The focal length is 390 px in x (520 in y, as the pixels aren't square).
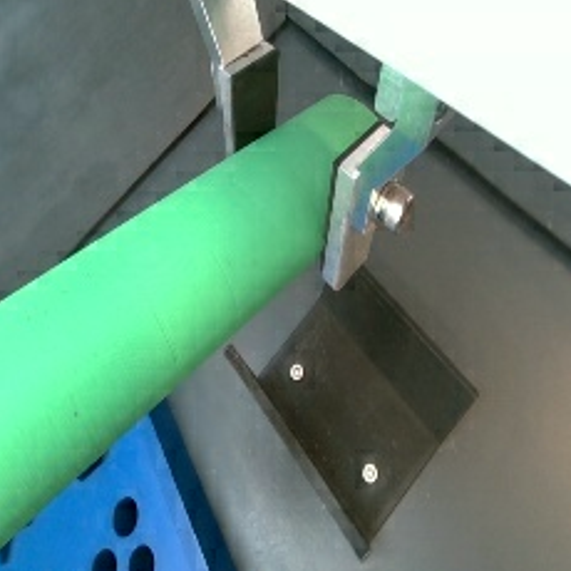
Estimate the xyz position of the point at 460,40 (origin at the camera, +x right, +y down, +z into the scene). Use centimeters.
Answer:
(2.9, -3.0, 6.6)

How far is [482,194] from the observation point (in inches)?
12.96

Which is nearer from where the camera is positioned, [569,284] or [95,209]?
[569,284]

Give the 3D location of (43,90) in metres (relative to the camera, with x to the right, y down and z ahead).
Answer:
(-0.225, -0.136, 0.350)

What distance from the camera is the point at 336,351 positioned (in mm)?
303

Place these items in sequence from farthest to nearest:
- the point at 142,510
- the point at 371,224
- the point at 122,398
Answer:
the point at 142,510, the point at 371,224, the point at 122,398

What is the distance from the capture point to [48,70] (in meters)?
0.35

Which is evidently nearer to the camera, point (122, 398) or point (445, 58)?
point (445, 58)

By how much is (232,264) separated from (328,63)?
1.105 ft

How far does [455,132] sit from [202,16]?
0.26 meters

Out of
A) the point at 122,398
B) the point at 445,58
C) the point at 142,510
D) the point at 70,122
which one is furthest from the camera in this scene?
the point at 70,122

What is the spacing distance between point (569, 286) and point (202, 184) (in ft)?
0.96

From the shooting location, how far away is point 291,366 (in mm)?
306

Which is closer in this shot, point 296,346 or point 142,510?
point 142,510

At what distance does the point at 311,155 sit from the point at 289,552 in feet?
0.72

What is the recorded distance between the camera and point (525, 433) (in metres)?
0.27

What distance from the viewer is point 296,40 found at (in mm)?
422

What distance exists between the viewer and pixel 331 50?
1.291 feet

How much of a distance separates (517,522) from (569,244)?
0.510 ft

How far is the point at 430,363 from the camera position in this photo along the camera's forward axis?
0.864 ft

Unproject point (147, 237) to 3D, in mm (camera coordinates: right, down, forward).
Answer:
(-40, -11, 112)

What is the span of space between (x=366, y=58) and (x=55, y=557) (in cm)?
39.7

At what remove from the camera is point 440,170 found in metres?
0.34
